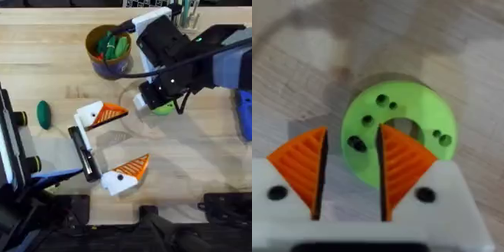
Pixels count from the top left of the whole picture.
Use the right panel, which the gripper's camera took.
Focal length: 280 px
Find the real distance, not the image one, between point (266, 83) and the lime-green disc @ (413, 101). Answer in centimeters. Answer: About 11.4 cm.
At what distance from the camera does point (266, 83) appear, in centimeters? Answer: About 21.1 cm.
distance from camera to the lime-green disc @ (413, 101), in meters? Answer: About 0.209 m.
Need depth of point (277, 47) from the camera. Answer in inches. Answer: About 8.0 in.
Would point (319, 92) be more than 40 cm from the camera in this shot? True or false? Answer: False.
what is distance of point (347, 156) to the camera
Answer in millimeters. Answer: About 222 mm.
